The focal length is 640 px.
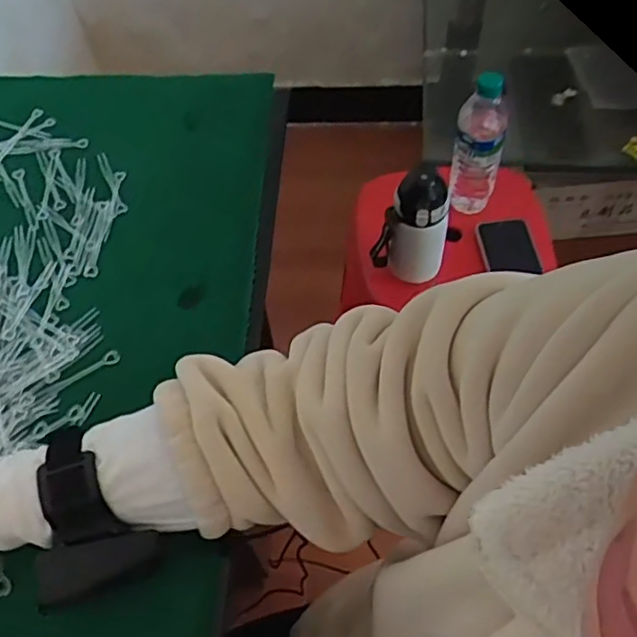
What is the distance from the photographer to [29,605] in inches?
17.59

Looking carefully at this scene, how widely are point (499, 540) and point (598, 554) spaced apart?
2.8cm

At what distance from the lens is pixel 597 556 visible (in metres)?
0.186

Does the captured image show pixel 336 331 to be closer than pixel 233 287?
Yes

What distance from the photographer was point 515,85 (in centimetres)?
108.7

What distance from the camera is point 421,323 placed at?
0.361m

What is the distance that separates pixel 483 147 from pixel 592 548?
730 mm

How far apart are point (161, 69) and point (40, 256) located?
1206 mm

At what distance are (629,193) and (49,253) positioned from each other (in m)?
1.185

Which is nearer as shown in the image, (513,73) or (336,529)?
(336,529)

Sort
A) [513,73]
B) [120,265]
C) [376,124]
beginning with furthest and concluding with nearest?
[376,124] > [513,73] > [120,265]

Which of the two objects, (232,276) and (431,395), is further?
(232,276)

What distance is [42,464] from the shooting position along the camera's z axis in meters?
0.395

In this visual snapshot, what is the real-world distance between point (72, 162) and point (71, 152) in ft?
0.051

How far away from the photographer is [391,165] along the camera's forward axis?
1.698m

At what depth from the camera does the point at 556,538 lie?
0.618ft

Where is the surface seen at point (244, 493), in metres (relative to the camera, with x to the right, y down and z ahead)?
(-0.045, 0.106, 0.390)

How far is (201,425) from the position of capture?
1.261 ft

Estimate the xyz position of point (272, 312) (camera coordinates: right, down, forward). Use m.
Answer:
(-0.093, -0.012, 1.283)

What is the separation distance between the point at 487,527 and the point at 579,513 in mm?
26

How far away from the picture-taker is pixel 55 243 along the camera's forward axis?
0.576 metres

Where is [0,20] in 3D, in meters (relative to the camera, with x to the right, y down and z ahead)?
(-0.635, -0.595, 1.284)

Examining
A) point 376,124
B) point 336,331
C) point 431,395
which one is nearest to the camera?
point 431,395
